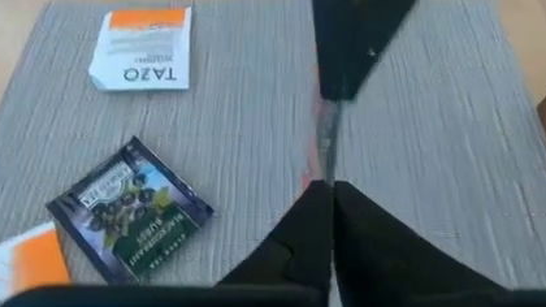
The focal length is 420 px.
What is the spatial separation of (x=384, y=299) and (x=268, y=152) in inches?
7.80

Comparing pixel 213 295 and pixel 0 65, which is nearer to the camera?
pixel 213 295

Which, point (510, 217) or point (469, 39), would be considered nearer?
point (510, 217)

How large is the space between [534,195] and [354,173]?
0.106 m

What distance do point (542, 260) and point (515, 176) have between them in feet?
0.169

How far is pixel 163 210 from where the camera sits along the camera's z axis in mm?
237

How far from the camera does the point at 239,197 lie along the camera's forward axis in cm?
24.6

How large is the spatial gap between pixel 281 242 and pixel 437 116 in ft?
0.755

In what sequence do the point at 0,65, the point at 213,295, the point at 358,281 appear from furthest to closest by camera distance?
1. the point at 0,65
2. the point at 358,281
3. the point at 213,295

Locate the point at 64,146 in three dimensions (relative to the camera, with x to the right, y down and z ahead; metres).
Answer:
(-0.129, -0.005, 0.266)

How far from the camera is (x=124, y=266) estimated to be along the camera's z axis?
222 millimetres

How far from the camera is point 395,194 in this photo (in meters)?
0.246

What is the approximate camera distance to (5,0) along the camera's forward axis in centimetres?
34.0

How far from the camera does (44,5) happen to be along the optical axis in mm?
336

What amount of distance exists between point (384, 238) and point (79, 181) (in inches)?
8.55

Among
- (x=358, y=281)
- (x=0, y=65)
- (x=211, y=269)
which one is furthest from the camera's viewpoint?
(x=0, y=65)

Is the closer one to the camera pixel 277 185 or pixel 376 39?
pixel 376 39

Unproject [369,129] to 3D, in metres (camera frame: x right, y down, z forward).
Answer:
(0.062, -0.015, 0.269)

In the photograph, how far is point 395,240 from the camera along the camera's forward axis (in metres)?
0.075

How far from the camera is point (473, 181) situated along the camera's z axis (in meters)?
0.250

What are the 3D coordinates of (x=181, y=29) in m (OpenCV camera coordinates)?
(-0.066, -0.090, 0.307)

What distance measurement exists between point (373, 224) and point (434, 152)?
196 millimetres

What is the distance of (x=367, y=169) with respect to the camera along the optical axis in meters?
0.255
